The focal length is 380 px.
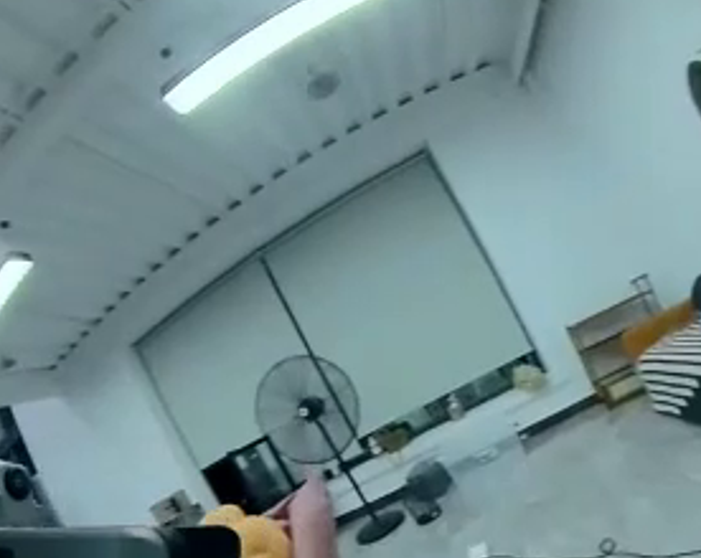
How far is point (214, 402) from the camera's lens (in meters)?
3.781

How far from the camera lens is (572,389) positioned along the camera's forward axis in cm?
265.8

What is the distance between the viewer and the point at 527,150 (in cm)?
312.2

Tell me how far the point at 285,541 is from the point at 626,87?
9.263 ft

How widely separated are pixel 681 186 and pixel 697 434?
145.6 centimetres

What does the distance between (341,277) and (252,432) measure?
174.5 cm

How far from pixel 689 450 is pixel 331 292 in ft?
9.777

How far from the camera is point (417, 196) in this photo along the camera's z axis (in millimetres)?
3520

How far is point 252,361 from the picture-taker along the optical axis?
371.3 cm

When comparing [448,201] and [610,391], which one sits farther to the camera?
[448,201]

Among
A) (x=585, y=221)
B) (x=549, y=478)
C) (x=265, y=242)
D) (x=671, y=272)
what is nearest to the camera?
(x=549, y=478)

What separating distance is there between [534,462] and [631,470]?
2.718ft

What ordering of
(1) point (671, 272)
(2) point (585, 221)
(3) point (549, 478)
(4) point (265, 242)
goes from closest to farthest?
(3) point (549, 478) < (1) point (671, 272) < (2) point (585, 221) < (4) point (265, 242)

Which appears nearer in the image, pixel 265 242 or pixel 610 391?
pixel 610 391

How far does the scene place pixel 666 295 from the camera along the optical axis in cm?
233.6

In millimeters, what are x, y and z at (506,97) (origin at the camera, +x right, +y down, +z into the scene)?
(1273, -1642, 3245)

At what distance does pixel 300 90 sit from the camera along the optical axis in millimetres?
2753

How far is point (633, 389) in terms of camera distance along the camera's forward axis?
226.4 centimetres

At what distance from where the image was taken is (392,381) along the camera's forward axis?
129.12 inches

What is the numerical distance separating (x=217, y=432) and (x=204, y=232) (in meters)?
1.980

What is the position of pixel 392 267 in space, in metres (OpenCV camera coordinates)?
(0.363, -0.107, 3.467)

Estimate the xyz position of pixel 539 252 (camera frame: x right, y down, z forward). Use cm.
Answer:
(149.7, -27.9, 295.2)
